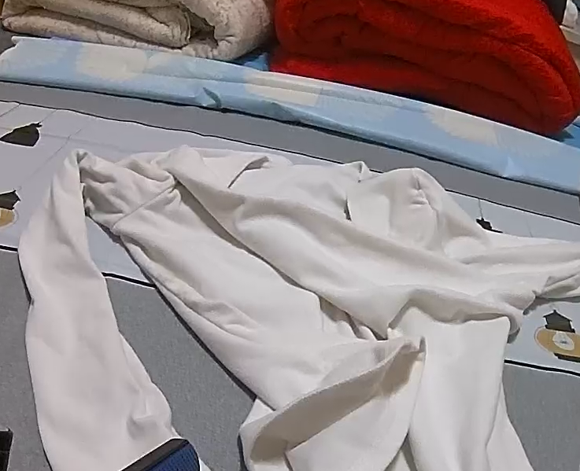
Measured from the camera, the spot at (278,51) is 105.3 cm away.
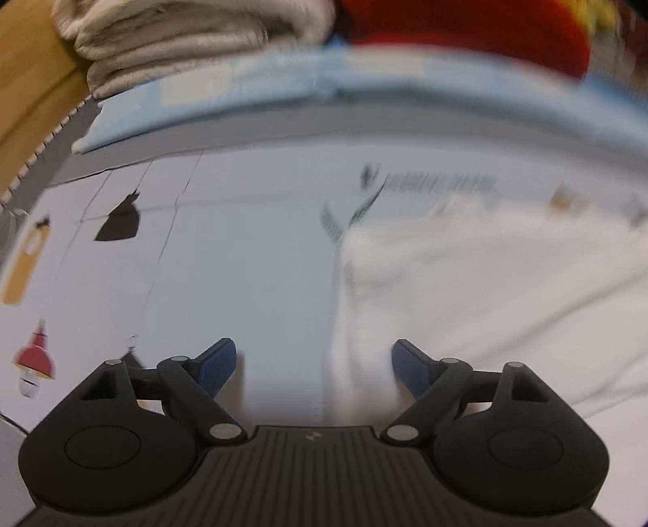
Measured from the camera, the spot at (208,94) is 34.8 cm away.
